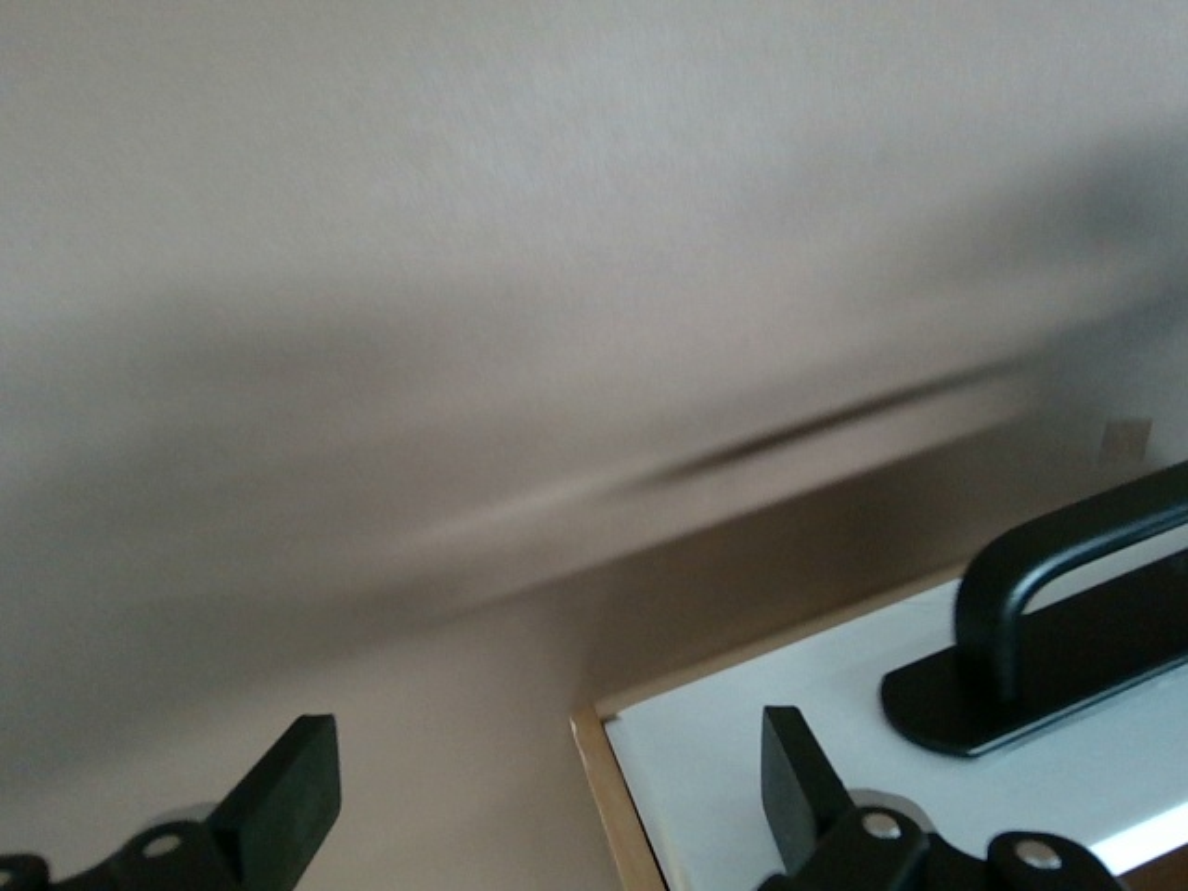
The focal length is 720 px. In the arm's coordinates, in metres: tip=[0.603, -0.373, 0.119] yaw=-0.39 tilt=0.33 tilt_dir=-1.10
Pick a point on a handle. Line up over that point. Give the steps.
Handle: pixel (1110, 520)
Going straight down, the gripper lands at: (492, 525)
Gap right in the picture ≈ 0.173 m
Gap up in the picture ≈ 0.024 m
Picture right, in the arm's axes = (cos(yaw), sin(yaw)) = (cos(-0.39), sin(-0.39)) = (0.925, -0.380)
Picture up, in the arm's axes = (-sin(yaw), cos(yaw)) = (0.380, 0.925)
Move = gap right * picture right + gap up * picture up = 0.173 * (0.925, -0.380) + 0.024 * (0.380, 0.925) = (0.169, -0.044) m
Target = tip + move = (0.603, -0.373) + (0.169, -0.044) = (0.772, -0.417) m
Distance to move = sqrt(0.169^2 + (-0.044)^2) = 0.175 m
Lined up already (within 0.02 m)? 0.175 >= 0.02, so no
